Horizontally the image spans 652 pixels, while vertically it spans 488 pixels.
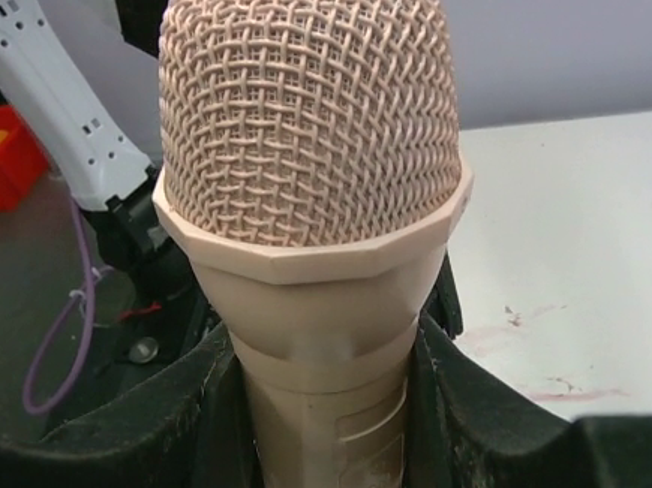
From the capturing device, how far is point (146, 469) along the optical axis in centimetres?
6.2

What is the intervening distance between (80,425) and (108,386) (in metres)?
0.538

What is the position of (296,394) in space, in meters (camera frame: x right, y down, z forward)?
(-0.005, 0.025, 0.098)

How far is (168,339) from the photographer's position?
595mm

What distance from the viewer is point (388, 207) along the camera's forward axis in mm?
74

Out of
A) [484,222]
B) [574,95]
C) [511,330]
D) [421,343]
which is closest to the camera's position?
[421,343]

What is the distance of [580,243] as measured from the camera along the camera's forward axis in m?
0.576

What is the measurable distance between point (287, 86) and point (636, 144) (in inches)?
27.82

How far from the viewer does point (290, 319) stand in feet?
0.266

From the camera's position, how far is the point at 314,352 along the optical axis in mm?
87

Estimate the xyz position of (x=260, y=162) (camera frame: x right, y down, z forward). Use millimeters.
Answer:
(-8, -10, 70)

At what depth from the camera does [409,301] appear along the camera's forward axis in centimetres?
8.5

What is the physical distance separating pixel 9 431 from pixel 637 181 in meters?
0.682

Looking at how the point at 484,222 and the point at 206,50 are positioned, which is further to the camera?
the point at 484,222

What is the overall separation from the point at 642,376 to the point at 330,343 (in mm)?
467

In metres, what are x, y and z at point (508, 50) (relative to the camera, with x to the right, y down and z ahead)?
(0.231, -0.245, 0.726)

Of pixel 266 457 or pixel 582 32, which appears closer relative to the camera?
pixel 266 457

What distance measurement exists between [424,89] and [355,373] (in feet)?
0.149

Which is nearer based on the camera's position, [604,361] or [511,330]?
[604,361]

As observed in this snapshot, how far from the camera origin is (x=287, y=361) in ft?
0.298

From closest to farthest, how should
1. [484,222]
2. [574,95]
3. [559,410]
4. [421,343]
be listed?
[421,343] < [559,410] < [484,222] < [574,95]

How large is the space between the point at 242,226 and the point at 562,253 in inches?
21.82

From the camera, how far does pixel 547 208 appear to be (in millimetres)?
620
